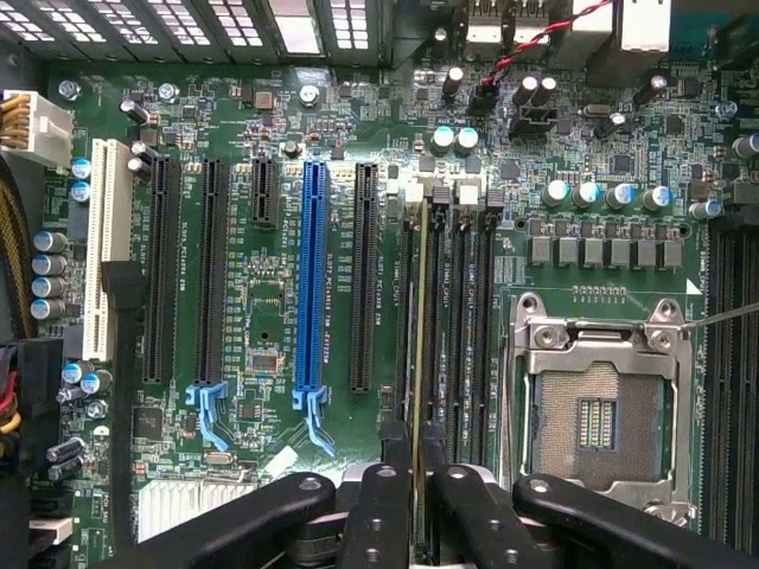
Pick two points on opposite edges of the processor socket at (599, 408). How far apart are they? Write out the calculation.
Physical size ≈ 7.7 cm
Edge pixels: (502, 404), (691, 412)
Size in pixels = √((691 - 502)² + (412 - 404)²) = 189 px
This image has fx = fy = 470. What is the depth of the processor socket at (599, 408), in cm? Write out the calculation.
Depth = focal length × physical size / size in pixels = 470 × 7.7 / 189 = 19.1 cm
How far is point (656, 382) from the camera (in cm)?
18.5
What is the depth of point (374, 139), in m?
0.192
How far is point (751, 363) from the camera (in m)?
0.185
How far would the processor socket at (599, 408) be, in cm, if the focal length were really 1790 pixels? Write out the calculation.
Depth = focal length × physical size / size in pixels = 1790 × 7.7 / 189 = 72.9 cm
